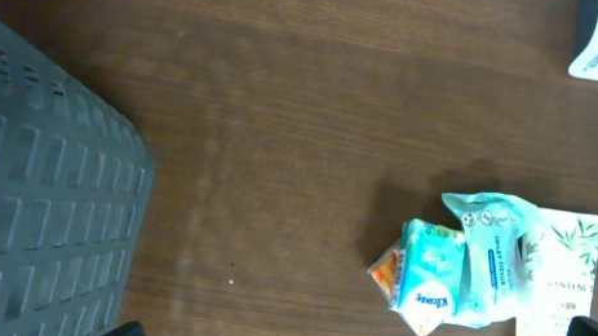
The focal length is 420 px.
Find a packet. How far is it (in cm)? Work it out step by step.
Position in the image: (495, 215)
Edge pixels: (489, 193), (493, 320)
Span in the image = sqrt((493 - 489)**2 + (320 - 193)**2) = 127 px
Real span ~ 10.8 cm
Distance = focal length * real span / span in the image = 420 * 10.8 / 127 = 35.7 cm
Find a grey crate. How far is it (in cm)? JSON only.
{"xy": [51, 168], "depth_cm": 22.9}
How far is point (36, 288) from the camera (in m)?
0.239
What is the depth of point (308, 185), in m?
0.392
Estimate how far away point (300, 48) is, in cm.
40.3
